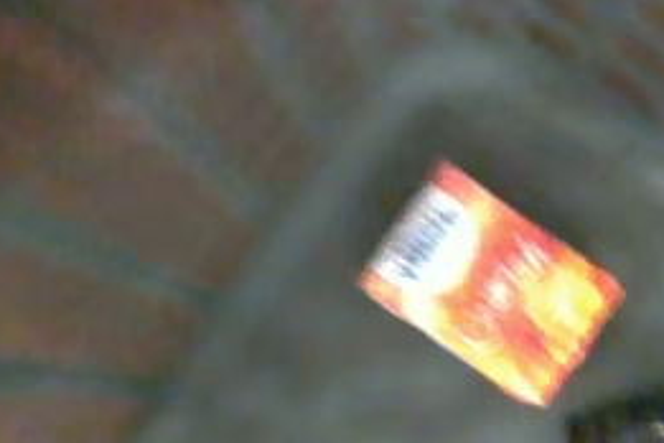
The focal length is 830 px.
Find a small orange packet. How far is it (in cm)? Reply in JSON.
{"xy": [474, 276], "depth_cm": 30.2}
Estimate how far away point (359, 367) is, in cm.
31.5
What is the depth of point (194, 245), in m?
0.255
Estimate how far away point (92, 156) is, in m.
0.176
